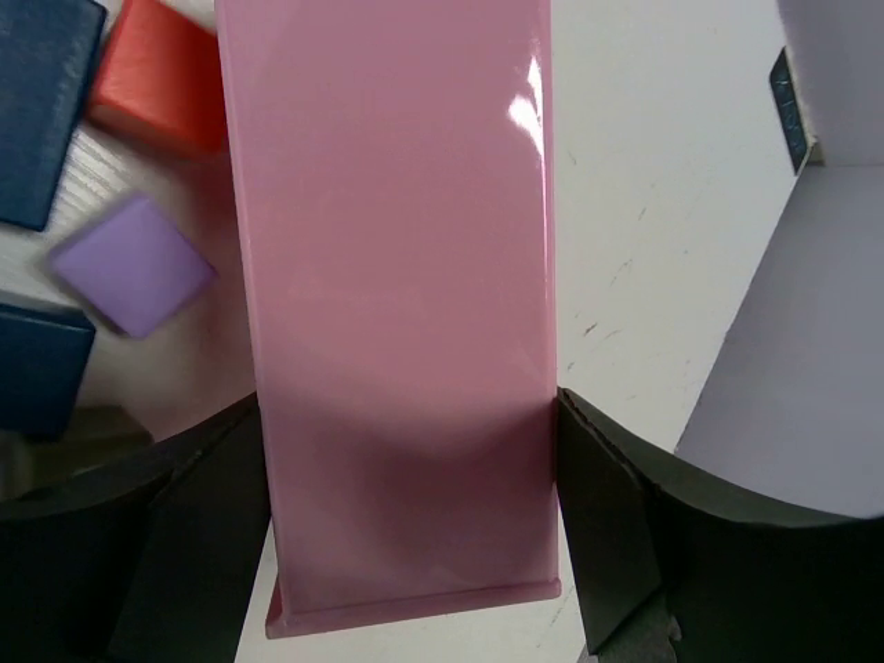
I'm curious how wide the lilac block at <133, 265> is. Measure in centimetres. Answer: The lilac block at <133, 265>: about 2.9 centimetres.
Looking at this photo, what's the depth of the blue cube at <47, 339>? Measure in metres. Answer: About 0.128 metres.
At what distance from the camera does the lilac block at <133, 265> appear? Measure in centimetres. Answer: Roughly 14.5 centimetres.
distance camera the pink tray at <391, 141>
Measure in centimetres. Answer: Estimated at 11.4 centimetres.
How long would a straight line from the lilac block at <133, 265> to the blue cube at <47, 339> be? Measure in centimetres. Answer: Just about 2.9 centimetres.
